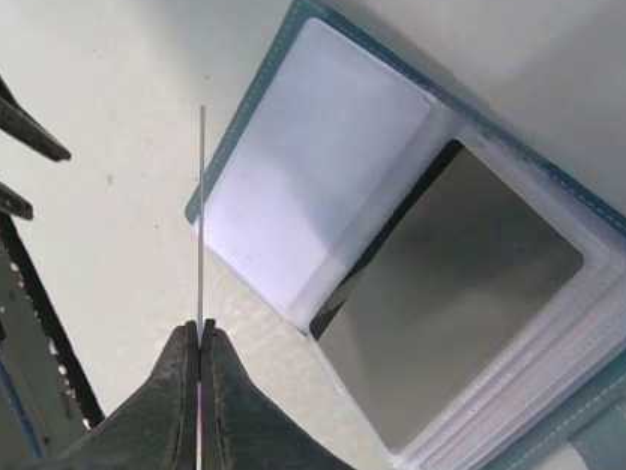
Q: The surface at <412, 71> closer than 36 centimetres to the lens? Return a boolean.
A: True
